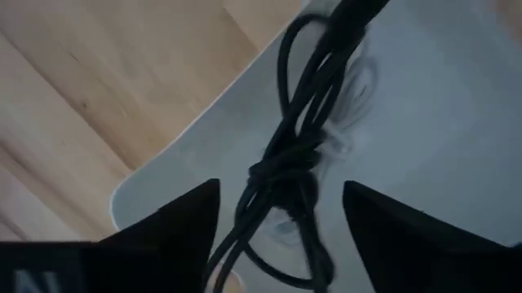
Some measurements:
Do you have the faint white coil in sight? Answer yes or no.
Answer: Yes.
